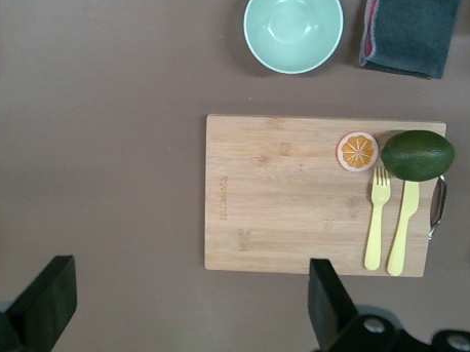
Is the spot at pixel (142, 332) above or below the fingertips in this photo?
Below
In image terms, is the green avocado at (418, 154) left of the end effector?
No
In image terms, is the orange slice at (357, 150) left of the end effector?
No
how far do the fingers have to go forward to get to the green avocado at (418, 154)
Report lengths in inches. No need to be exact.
Roughly 13 inches
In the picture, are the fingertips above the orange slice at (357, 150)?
No
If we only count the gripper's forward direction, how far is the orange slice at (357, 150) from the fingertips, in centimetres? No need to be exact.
Roughly 38 centimetres
